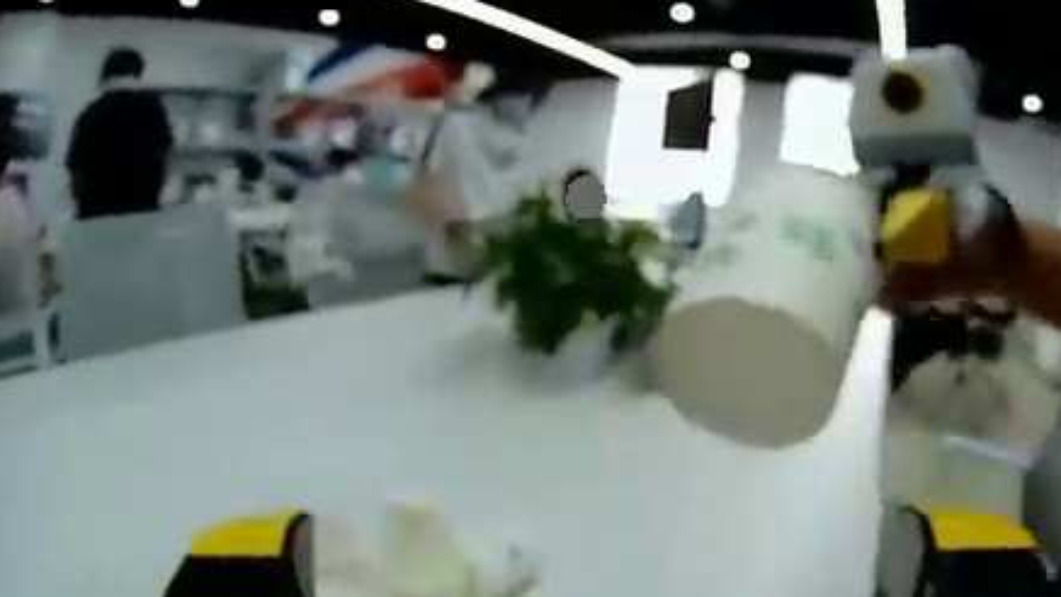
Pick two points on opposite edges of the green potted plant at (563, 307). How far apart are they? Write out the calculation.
Real size ≈ 24.9 cm
Opposite edges: (548, 356), (591, 219)
Size in the image = √((591 - 548)² + (356 - 219)²) = 144 px
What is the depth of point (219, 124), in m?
3.676
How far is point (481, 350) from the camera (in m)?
1.015
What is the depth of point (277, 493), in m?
0.474
